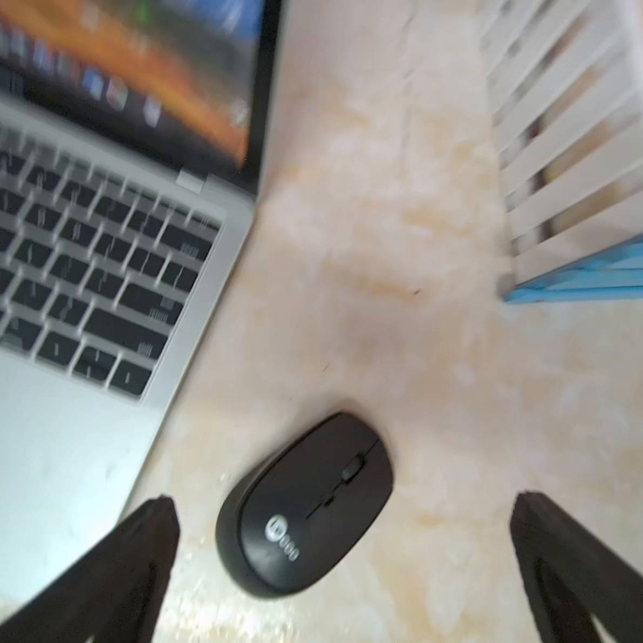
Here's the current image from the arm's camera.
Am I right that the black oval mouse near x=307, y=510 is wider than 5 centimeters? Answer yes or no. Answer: Yes.
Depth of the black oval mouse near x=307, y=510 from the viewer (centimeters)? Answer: 17.6
